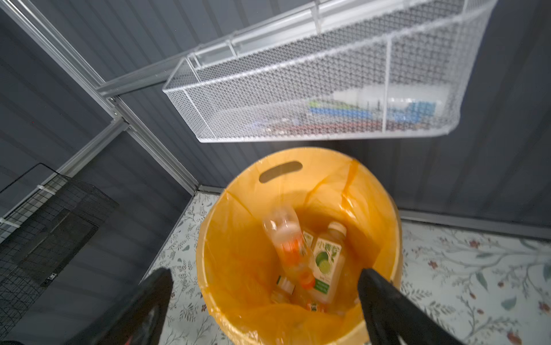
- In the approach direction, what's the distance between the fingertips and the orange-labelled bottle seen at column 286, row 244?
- 0.169 m.
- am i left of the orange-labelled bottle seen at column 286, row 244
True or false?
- True.
